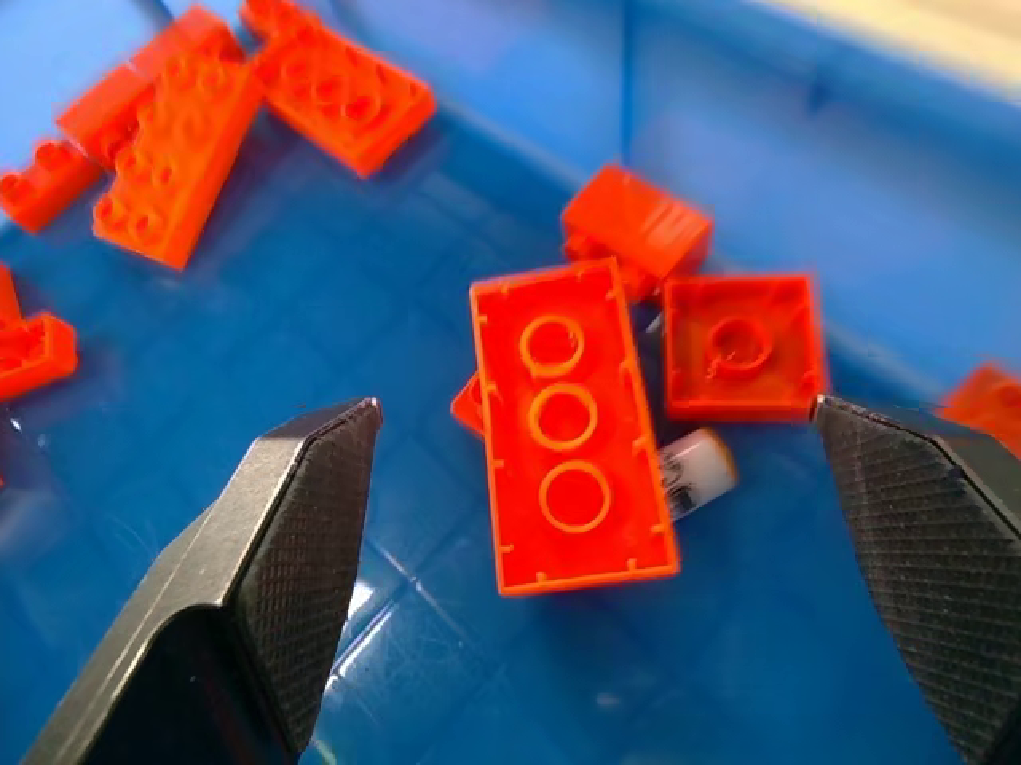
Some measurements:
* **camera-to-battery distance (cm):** 13.3
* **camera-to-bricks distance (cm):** 12.9
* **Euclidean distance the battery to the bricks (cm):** 3.0
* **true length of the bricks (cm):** 6.4
